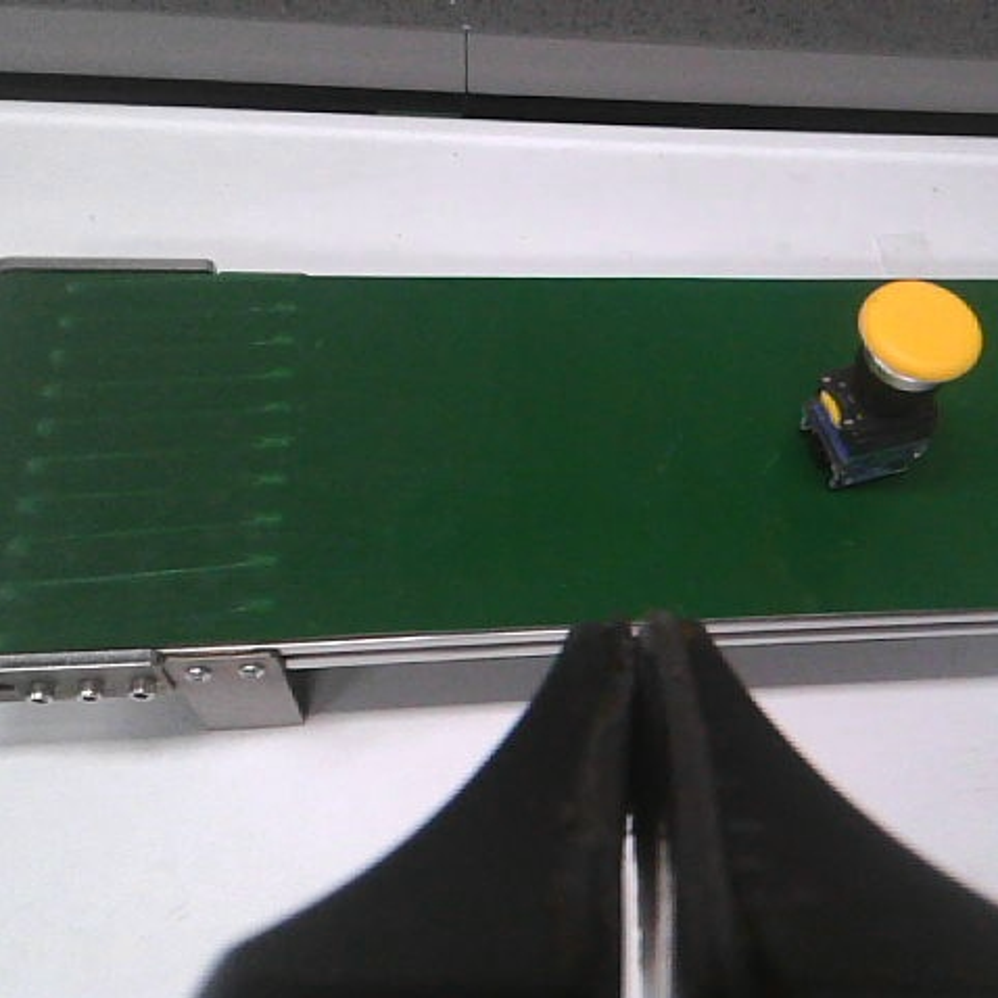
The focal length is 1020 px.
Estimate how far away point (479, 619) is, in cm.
32.6
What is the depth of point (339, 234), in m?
0.487
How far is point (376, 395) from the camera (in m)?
0.365
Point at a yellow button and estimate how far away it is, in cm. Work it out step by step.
Position in the image: (917, 324)
Opposite edges: (859, 330), (980, 330)
Size in the image = 980 - 859 = 121 px
Real size: about 3.7 cm
Distance from the camera = focal length * real size / size in the image = 1020 * 3.7 / 121 = 31.2 cm
